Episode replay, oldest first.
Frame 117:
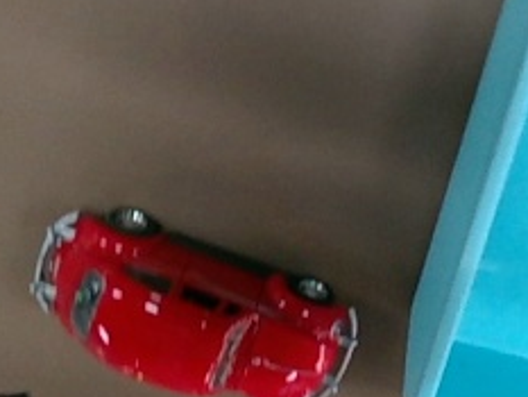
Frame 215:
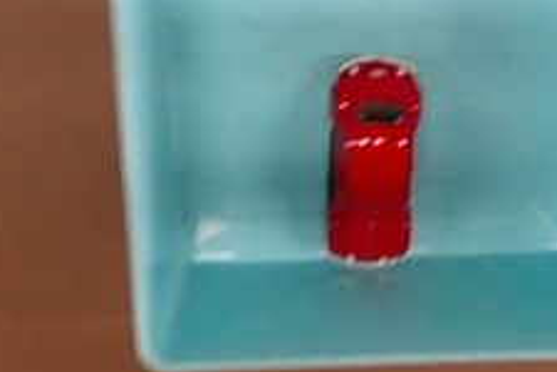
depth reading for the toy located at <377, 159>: 46.5 cm
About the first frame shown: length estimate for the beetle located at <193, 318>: 11.6 cm
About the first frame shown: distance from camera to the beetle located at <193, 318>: 29.2 cm
